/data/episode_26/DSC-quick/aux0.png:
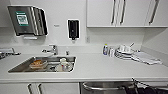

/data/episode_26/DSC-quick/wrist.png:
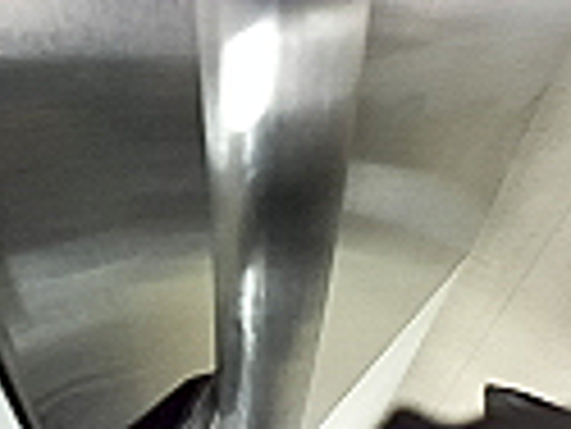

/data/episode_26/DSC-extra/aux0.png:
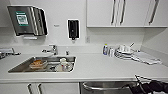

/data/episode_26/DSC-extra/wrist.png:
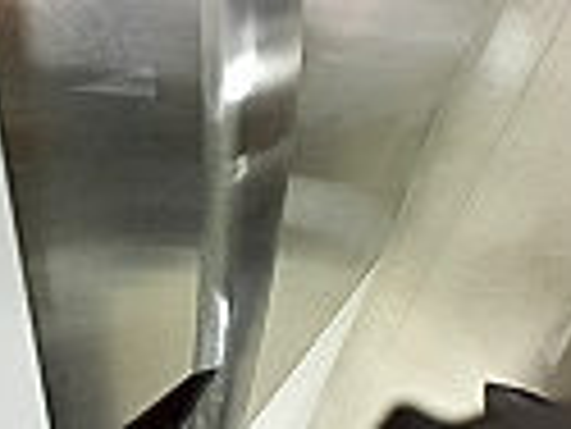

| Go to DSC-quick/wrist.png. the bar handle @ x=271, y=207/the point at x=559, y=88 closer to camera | the bar handle @ x=271, y=207 |
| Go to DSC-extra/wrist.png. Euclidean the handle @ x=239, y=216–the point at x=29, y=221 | 75 millimeters |
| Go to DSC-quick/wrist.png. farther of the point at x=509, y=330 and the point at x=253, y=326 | the point at x=509, y=330 |
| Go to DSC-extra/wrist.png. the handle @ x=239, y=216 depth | 173 millimeters |
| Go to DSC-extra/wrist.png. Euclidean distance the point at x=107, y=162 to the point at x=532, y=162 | 799 millimeters |
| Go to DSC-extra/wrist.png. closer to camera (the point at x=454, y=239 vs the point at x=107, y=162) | the point at x=107, y=162 |
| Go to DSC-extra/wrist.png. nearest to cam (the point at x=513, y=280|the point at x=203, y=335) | the point at x=203, y=335 |
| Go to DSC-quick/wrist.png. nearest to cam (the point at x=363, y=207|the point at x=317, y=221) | the point at x=317, y=221 |
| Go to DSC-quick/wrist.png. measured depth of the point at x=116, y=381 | 173 millimeters |
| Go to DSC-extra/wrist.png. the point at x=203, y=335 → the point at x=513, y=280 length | 814 millimeters |
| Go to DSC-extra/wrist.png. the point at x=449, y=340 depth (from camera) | 971 millimeters |
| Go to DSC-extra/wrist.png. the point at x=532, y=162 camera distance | 751 millimeters |
